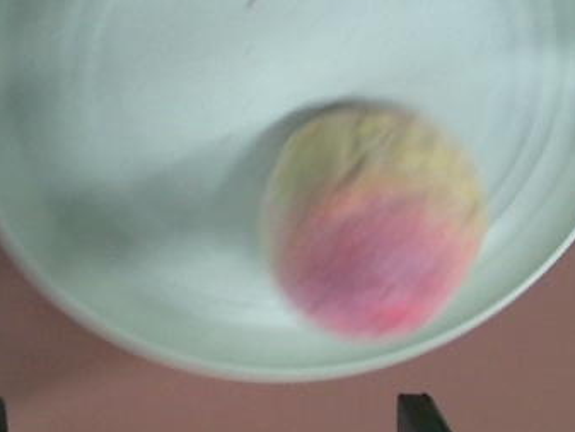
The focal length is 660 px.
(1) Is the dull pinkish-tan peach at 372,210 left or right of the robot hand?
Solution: Should be right.
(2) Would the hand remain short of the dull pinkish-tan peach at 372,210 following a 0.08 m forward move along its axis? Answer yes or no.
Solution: No.
